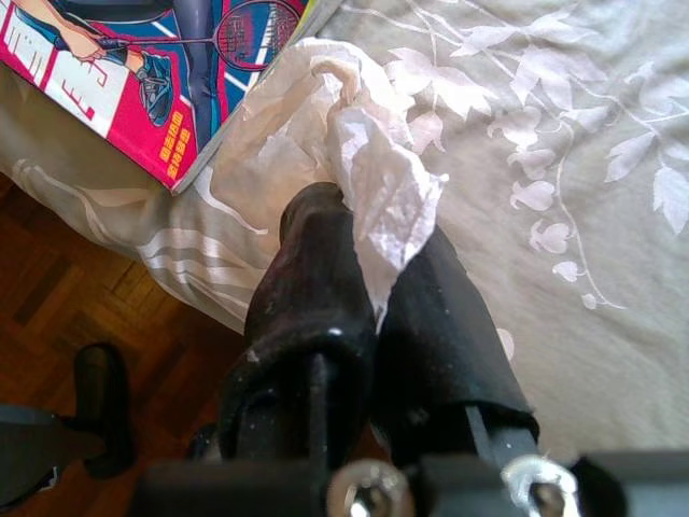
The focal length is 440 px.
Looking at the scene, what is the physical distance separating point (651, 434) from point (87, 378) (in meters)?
0.752

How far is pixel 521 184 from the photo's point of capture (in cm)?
28.0

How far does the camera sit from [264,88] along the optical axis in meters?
0.114

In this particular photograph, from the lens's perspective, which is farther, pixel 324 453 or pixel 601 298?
pixel 601 298

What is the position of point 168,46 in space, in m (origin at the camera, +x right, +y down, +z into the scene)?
(-0.103, -0.122, 0.257)

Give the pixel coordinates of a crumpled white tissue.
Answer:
(356, 139)

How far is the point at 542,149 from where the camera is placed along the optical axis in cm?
28.0

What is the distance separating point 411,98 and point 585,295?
0.558 feet

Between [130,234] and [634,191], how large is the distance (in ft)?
1.094

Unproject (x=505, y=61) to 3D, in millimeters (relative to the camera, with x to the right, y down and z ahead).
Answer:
(106, -124, 279)

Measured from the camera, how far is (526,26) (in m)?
0.280

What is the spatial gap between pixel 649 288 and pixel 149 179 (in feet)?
1.087

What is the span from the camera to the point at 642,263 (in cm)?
28.2

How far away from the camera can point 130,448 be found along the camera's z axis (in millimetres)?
700

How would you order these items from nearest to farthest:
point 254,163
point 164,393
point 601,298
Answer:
point 254,163 → point 601,298 → point 164,393

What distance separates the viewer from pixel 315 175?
4.05 inches

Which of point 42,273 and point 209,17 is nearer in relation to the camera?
point 209,17

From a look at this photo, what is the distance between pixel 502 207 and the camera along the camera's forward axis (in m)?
0.279
